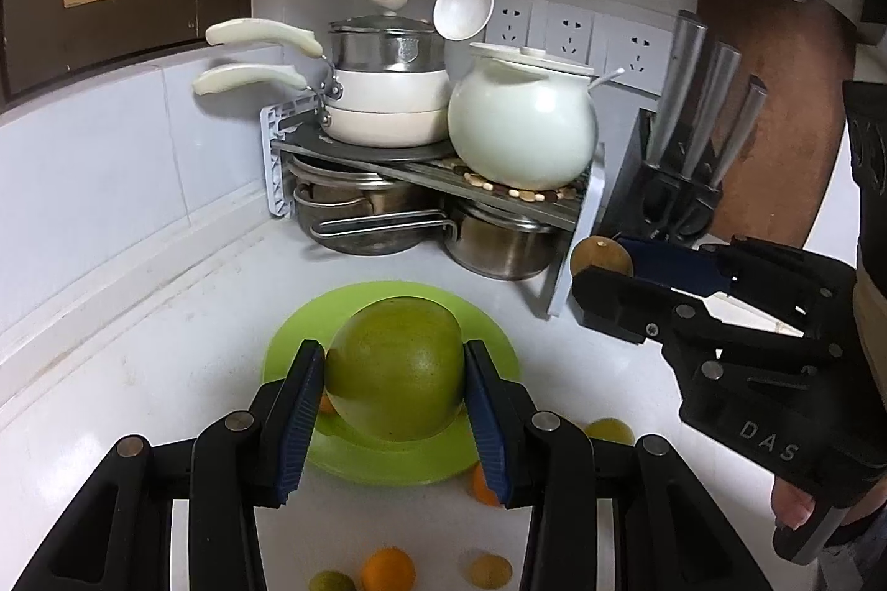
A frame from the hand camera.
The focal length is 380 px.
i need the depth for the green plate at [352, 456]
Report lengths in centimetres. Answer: Estimated at 25.0 cm.
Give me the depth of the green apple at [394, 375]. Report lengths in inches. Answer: Its depth is about 4.0 in.
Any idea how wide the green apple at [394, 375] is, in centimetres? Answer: Something like 4.2 cm.
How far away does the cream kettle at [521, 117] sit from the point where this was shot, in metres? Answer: Somewhere near 0.302 m.
